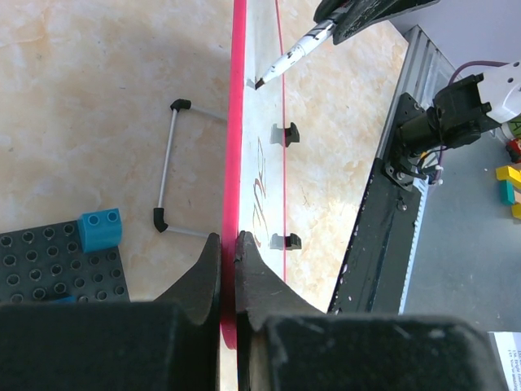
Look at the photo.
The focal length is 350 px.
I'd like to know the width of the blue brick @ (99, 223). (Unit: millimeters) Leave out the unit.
35
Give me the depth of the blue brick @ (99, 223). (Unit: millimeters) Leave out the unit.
299
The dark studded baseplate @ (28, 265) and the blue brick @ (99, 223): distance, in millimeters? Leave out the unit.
68
